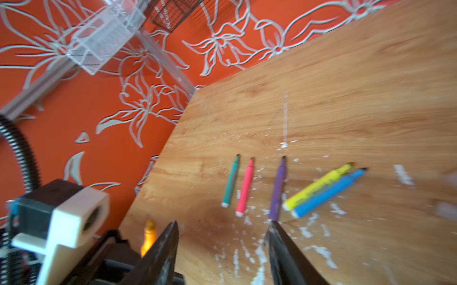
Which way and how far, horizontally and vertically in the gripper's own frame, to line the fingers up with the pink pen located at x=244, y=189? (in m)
Aligning the claw with the pink pen located at x=244, y=189 in the gripper's own frame takes 0.048 m right and 0.152 m down.
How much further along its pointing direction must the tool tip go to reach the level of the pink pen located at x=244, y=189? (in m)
Close to 0.190 m.
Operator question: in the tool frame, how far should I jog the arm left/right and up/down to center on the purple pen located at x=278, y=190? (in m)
Aligning the claw with the purple pen located at x=278, y=190 in the gripper frame takes 0.101 m right and 0.121 m down.
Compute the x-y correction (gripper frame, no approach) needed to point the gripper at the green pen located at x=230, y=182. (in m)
To center the green pen located at x=230, y=182 on the tool axis, the gripper moves 0.020 m right and 0.164 m down.
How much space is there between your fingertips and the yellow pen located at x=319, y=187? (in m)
0.218 m in a straight line.
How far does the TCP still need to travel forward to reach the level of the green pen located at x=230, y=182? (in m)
Approximately 0.224 m.
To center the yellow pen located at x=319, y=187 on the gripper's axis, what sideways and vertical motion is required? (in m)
The in-plane displacement from the gripper axis to the yellow pen located at x=319, y=187 amounts to 0.152 m right and 0.090 m down.
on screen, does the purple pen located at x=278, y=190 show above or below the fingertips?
The purple pen located at x=278, y=190 appears above the fingertips in the image.
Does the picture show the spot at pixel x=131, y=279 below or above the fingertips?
In the picture, the spot at pixel x=131, y=279 is below the fingertips.
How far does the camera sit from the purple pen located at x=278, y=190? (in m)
Looks like 0.287 m.
